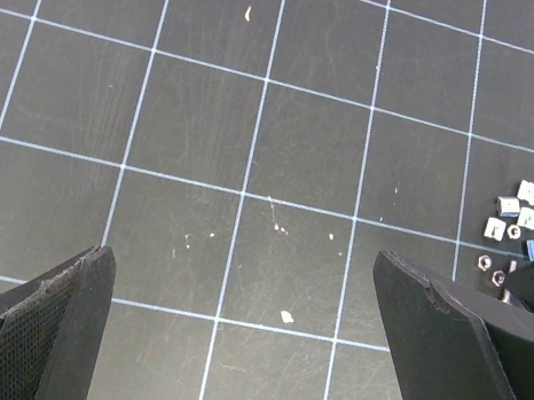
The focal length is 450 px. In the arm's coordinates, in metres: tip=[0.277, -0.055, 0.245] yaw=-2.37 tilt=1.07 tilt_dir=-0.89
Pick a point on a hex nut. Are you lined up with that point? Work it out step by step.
Hex nut: at (484, 261)
Going straight down, the gripper lands at: (199, 279)
Error right in the image ≈ 0.266 m
Error up in the image ≈ 0.016 m
Image right, in the arm's axes = (cos(yaw), sin(yaw)) = (cos(-2.37), sin(-2.37)) = (-0.717, -0.697)
Image up, in the arm's axes = (-sin(yaw), cos(yaw)) = (0.697, -0.717)
Move = error right * image right + error up * image up = 0.266 * (-0.717, -0.697) + 0.016 * (0.697, -0.717) = (-0.180, -0.197) m
Goal = tip + move = (0.277, -0.055) + (-0.180, -0.197) = (0.097, -0.252) m
Distance to move = sqrt((-0.180)^2 + (-0.197)^2) = 0.267 m
Lined up (within 0.02 m)? 0.267 >= 0.02, so no
